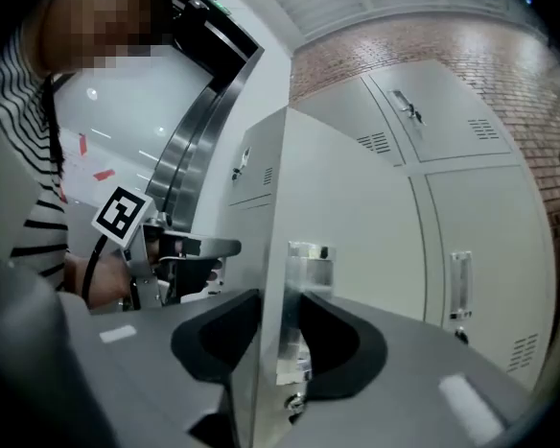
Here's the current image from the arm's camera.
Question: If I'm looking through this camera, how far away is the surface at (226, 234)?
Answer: I'd estimate 48.5 cm.

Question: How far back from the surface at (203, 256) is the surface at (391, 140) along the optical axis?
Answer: It's 7.6 cm deeper.

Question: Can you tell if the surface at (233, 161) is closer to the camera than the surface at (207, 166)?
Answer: No.

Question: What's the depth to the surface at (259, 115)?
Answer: 82.2 cm.

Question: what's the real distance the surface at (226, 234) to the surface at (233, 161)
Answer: Best guess: 36.0 cm.

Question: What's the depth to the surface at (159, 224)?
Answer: Around 14.3 cm.

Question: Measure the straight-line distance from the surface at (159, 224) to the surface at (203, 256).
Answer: 6.6 cm or so.

